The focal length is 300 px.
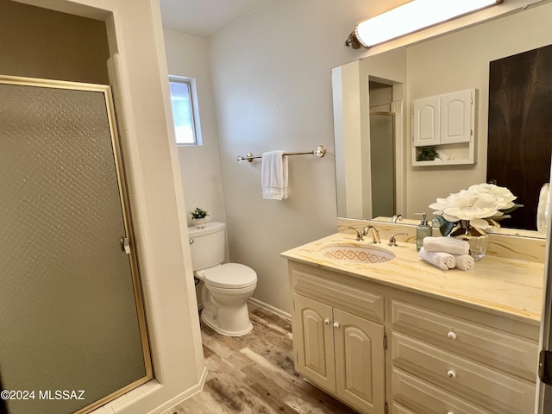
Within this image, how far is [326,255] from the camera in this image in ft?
5.81

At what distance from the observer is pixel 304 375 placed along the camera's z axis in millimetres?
1761

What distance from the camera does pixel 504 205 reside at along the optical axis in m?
1.28

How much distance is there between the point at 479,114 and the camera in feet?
4.73

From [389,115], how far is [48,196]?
5.97 ft

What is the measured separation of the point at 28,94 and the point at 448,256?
6.49 ft

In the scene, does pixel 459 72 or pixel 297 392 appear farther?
pixel 297 392

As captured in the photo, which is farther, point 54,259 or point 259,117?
point 259,117

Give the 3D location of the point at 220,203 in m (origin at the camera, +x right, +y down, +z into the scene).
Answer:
(-0.56, -0.03, 3.06)

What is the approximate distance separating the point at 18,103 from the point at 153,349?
1394 millimetres

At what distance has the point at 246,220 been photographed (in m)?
2.87

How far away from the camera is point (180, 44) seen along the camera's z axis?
8.66 feet

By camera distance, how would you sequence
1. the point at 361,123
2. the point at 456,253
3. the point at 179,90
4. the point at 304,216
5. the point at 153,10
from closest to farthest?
the point at 456,253 → the point at 153,10 → the point at 361,123 → the point at 304,216 → the point at 179,90

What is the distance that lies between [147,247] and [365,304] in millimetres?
1142

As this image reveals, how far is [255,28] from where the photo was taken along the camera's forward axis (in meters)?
2.37

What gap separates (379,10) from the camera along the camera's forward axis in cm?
165

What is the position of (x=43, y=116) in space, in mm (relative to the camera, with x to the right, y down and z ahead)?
(-1067, -418, 1396)

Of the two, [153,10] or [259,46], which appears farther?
[259,46]

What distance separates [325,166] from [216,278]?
121 centimetres

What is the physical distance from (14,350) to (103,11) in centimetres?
164

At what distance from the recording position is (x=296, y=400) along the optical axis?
1750mm

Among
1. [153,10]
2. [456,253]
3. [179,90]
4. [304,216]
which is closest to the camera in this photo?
[456,253]

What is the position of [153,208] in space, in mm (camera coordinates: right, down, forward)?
(-653, 7, 1628)
